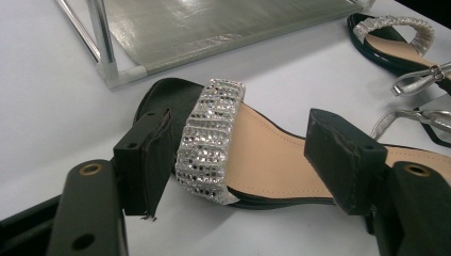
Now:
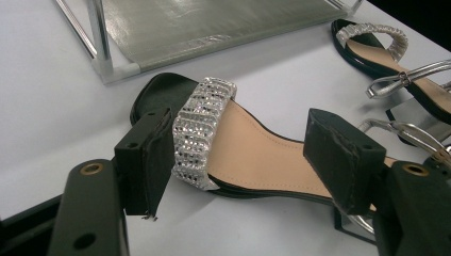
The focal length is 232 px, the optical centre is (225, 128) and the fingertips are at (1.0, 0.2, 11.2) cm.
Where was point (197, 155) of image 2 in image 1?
[214, 166]
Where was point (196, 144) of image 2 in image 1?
[211, 154]
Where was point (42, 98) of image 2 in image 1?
[44, 105]
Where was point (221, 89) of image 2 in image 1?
[231, 90]
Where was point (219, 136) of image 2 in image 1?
[234, 142]
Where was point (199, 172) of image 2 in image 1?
[218, 186]
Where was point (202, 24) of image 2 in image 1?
[211, 23]
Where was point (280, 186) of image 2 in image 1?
[307, 192]
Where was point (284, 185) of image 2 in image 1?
[312, 190]
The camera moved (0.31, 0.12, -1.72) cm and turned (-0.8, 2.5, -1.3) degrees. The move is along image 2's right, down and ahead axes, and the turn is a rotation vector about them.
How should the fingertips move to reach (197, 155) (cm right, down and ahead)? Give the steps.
In image 1: (214, 166)
Lens distortion: small
Corrected for the turn = (214, 166) rotated by (0.8, -2.5, 1.3) degrees = (203, 162)
Disparity in y = 162 - 155 = 7 px, too small to triangulate
Depth ≈ 15.4 cm
Right of the camera = (x - centre x) * depth / focal length = (197 - 225) * 15.4 / 232 = -1.9 cm
Down from the camera = (y - centre y) * depth / focal length = (155 - 128) * 15.4 / 232 = 1.8 cm
From the fingertips = (right, down, depth) - fingertips = (-1.9, 1.8, 15.4) - (1.0, 0.2, 11.2) = (-2.9, 1.6, 4.2) cm
If I closed now, would that point be between the fingertips? no
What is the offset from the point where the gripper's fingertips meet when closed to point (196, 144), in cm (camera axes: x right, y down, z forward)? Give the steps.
In image 1: (211, 154)
Lens distortion: small
Corrected for the turn = (211, 154) rotated by (0.8, -2.5, 1.3) degrees = (200, 150)
Disparity in y = 150 - 144 = 6 px, too small to triangulate
Depth ≈ 15.8 cm
Right of the camera = (x - centre x) * depth / focal length = (196 - 225) * 15.8 / 232 = -2.0 cm
Down from the camera = (y - centre y) * depth / focal length = (144 - 128) * 15.8 / 232 = 1.1 cm
From the fingertips = (right, down, depth) - fingertips = (-2.0, 1.1, 15.8) - (1.0, 0.2, 11.2) = (-3.0, 0.9, 4.6) cm
If I closed now, would that point be between the fingertips? no
